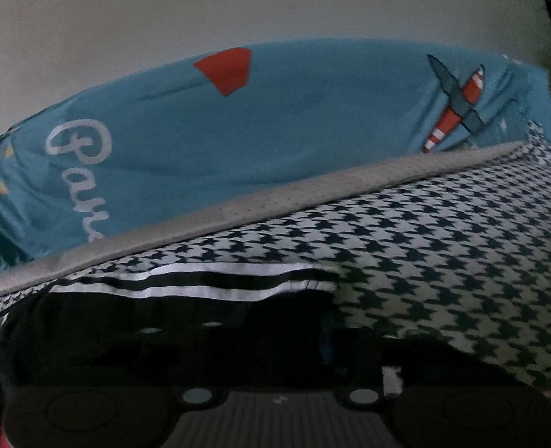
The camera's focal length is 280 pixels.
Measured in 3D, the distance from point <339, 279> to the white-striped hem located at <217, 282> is 0.077m.
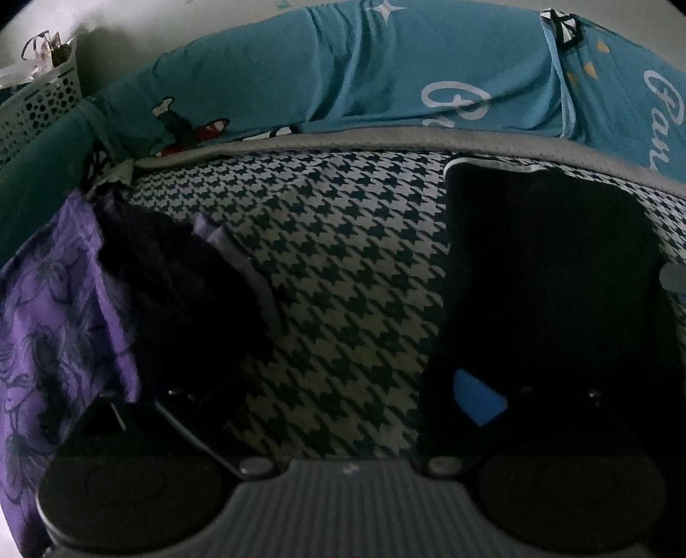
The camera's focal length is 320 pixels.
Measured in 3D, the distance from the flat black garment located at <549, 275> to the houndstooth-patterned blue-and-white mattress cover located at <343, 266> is 0.136m.
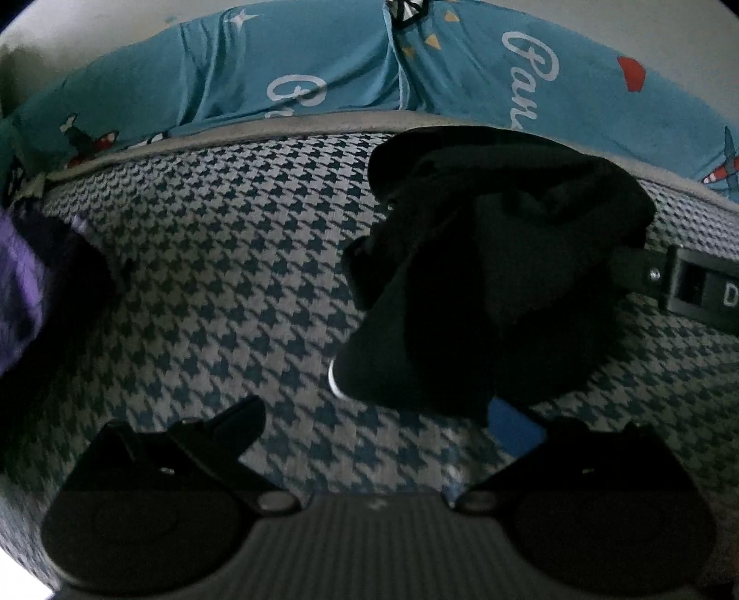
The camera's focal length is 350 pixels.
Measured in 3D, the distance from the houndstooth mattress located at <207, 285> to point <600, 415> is 0.292m.
